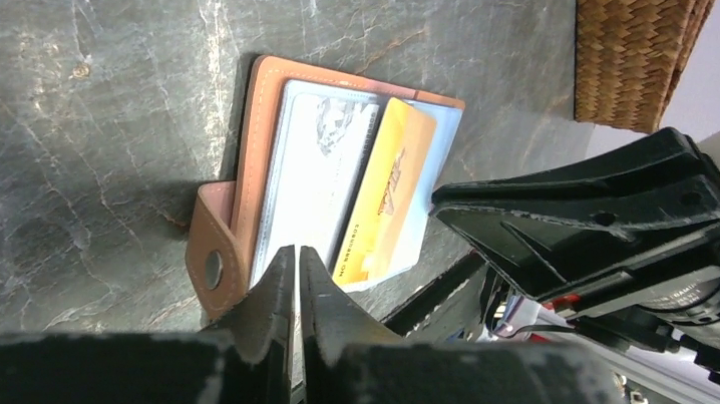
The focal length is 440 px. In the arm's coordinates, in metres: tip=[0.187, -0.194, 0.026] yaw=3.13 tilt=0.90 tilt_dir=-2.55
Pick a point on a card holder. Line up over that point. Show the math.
Card holder: pixel (229, 199)
Where the gripper would land: (267, 240)
Offset right in the image ≈ -0.013 m
Offset up in the image ≈ 0.019 m
Image right, in the arm's axes = (cos(yaw), sin(yaw)) = (cos(3.13), sin(3.13)) = (-1.000, 0.012)
Image up, in the arm's axes = (-sin(yaw), cos(yaw)) = (-0.012, -1.000)
Move = offset right × image right + offset up × image up = -0.013 × (-1.000, 0.012) + 0.019 × (-0.012, -1.000) = (0.013, -0.019) m
Goal = tip + move = (0.187, -0.194) + (0.013, -0.019) = (0.200, -0.213) m
Distance to move = √(0.013² + (-0.019)²) = 0.023 m
Lined up before the move (within 0.02 m)? 0.023 ≥ 0.02, so no
